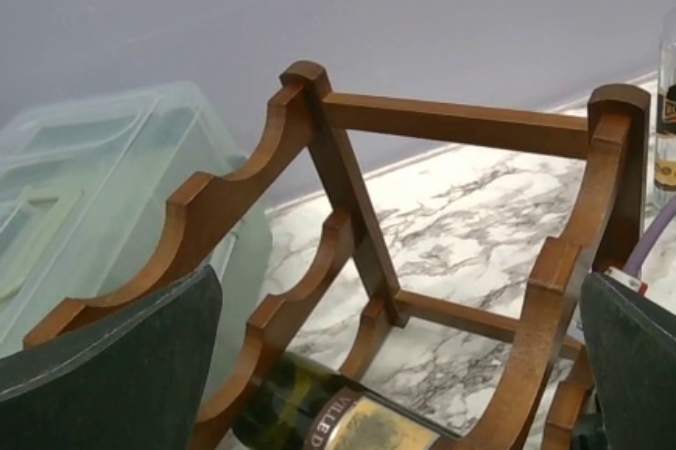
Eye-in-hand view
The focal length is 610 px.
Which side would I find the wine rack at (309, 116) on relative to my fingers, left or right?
left
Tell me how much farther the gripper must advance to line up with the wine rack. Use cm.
22
